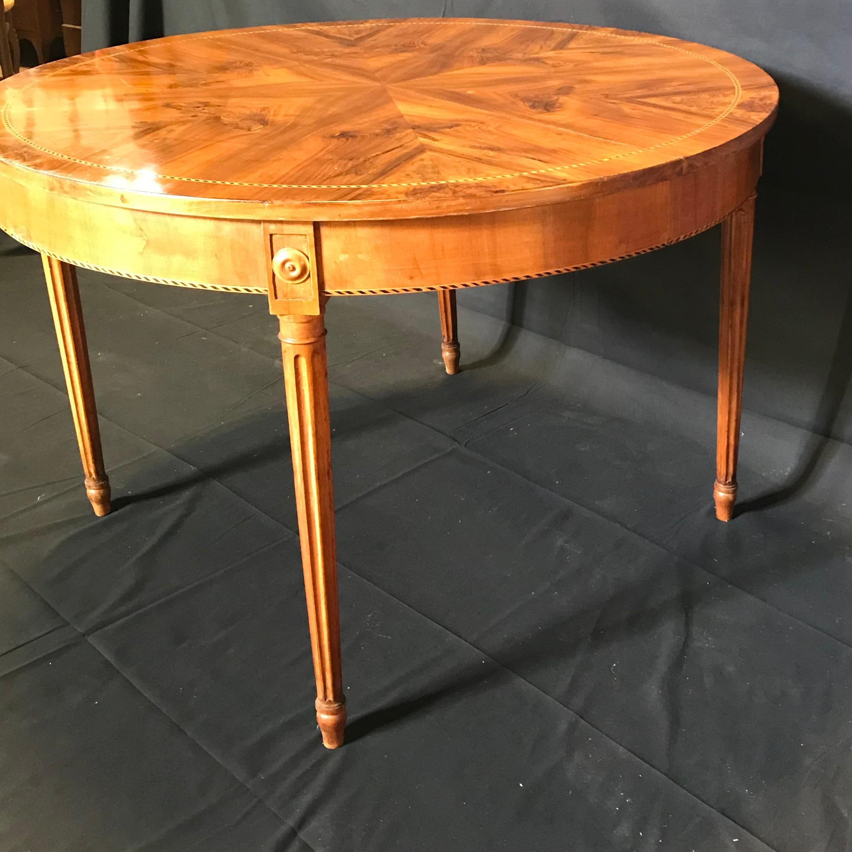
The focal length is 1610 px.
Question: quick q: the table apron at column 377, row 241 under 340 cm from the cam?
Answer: yes

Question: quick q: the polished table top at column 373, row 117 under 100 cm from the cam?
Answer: no

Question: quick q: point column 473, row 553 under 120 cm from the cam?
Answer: no

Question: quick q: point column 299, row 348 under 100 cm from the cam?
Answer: no

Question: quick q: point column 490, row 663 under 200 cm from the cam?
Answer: no

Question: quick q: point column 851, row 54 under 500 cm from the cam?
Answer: yes

